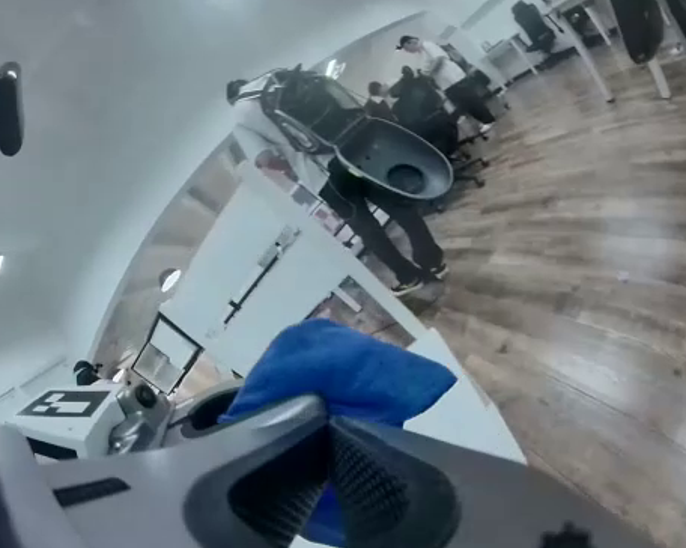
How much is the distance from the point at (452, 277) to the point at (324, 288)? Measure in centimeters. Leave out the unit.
99.3
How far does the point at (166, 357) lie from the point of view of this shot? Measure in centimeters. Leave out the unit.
163.5
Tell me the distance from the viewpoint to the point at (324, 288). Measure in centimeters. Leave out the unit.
38.5
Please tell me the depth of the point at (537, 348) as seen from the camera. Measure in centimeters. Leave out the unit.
55.5
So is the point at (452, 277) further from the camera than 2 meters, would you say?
Nope.
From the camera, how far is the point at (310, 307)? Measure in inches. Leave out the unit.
15.5
